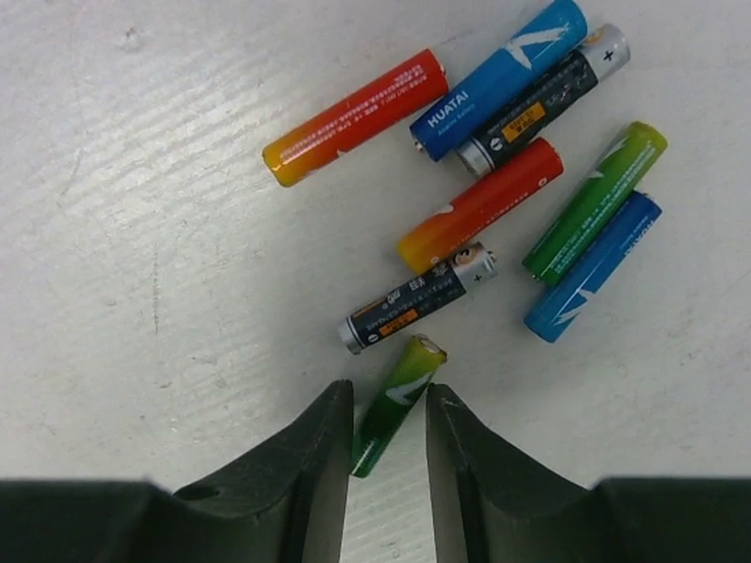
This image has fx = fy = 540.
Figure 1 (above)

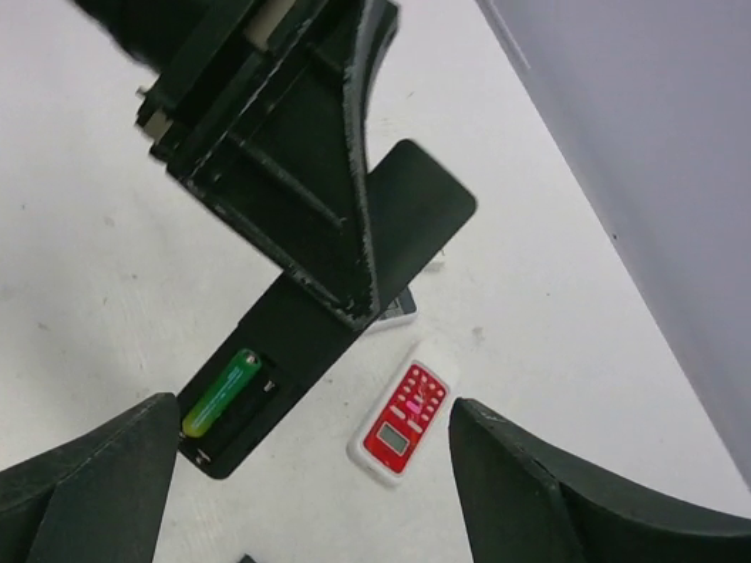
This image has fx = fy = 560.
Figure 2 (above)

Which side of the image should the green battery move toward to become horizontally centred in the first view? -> Left.
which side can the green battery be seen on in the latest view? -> Left.
